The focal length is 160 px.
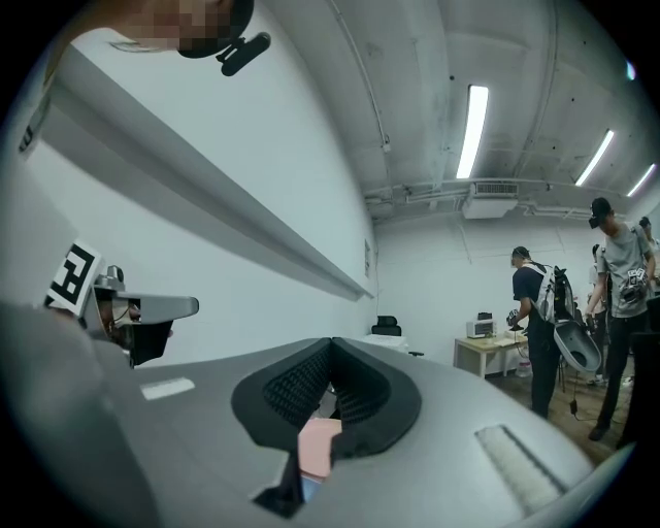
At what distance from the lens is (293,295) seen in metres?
0.882

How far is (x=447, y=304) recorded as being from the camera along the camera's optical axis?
212.6cm

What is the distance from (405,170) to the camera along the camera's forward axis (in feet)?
6.670

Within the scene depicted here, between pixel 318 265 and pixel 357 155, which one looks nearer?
pixel 318 265

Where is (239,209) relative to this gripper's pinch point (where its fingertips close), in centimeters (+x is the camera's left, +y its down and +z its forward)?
(35.3, -25.4, 42.4)

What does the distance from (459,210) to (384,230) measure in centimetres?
157.7

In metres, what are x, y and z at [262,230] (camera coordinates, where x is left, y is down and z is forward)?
(0.331, -0.148, 0.684)

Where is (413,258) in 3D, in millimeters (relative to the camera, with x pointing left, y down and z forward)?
(-1451, -62, 2611)

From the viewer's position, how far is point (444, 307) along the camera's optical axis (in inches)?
83.71

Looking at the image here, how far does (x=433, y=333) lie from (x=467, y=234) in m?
1.872

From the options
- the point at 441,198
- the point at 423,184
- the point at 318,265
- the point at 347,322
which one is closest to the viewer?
the point at 318,265

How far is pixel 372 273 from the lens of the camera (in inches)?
98.73

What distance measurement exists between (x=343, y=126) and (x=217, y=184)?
1.706m

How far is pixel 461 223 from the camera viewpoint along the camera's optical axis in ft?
7.837

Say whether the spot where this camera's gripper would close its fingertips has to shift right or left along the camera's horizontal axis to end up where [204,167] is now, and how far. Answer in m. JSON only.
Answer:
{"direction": "left", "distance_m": 0.362}

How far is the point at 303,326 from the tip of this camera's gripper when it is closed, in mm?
930

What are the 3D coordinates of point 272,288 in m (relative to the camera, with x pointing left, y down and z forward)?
(0.299, 0.132, 0.736)

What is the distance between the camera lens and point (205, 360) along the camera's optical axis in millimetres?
385

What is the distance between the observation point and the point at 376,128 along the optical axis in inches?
54.76

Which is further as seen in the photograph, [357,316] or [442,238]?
[442,238]

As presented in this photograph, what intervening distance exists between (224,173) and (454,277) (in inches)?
119.54

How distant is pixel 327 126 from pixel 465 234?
2838mm

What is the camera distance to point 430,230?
8.592 feet

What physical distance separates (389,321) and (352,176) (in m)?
2.090

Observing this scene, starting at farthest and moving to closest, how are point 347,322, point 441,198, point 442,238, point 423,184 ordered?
point 442,238
point 441,198
point 423,184
point 347,322

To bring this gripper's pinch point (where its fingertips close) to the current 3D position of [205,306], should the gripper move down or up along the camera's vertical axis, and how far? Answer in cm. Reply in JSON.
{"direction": "down", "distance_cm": 10.0}

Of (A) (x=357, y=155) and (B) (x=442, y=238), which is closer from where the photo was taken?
(A) (x=357, y=155)
